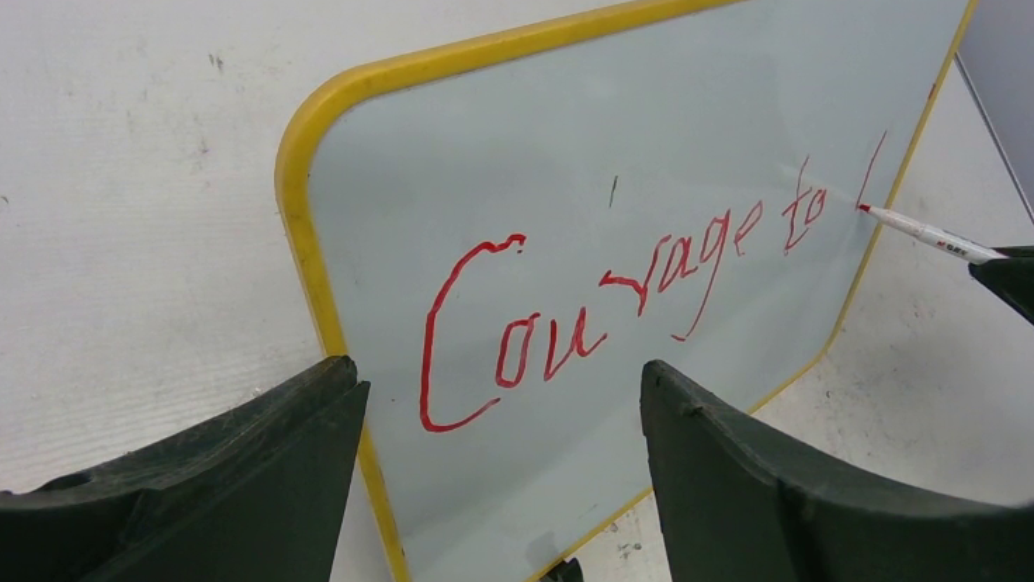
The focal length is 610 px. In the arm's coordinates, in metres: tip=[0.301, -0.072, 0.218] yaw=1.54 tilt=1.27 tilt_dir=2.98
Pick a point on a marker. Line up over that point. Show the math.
Marker: at (932, 236)
Going straight down, the gripper lands at: (438, 406)
Gap right in the picture: about 0.274 m
Gap up in the picture: about 0.114 m
Picture right, in the arm's axes = (cos(yaw), sin(yaw)) = (cos(1.54), sin(1.54)) = (0.031, 1.000)
Picture up, in the arm's axes = (-sin(yaw), cos(yaw)) = (-1.000, 0.031)
Move = gap right * picture right + gap up * picture up = 0.274 * (0.031, 1.000) + 0.114 * (-1.000, 0.031) = (-0.106, 0.278) m
Goal = tip + move = (0.301, -0.072) + (-0.106, 0.278) = (0.195, 0.206) m
Distance to move = sqrt((-0.106)^2 + 0.278^2) = 0.298 m
Lined up before moving (within 0.02 m)? 0.298 >= 0.02, so no
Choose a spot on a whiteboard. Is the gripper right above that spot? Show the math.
Whiteboard: at (572, 187)
Going straight down, the gripper lands at: (438, 406)
Gap right in the picture: about 0.025 m
Gap up in the picture: about 0.061 m
Picture right, in the arm's axes = (cos(yaw), sin(yaw)) = (cos(1.54), sin(1.54)) = (0.031, 1.000)
Picture up, in the arm's axes = (-sin(yaw), cos(yaw)) = (-1.000, 0.031)
Move = gap right * picture right + gap up * picture up = 0.025 * (0.031, 1.000) + 0.061 * (-1.000, 0.031) = (-0.060, 0.027) m
Goal = tip + move = (0.301, -0.072) + (-0.060, 0.027) = (0.241, -0.045) m
Distance to move = sqrt((-0.060)^2 + 0.027^2) = 0.066 m
Lined up (within 0.02 m)? 0.066 >= 0.02, so no
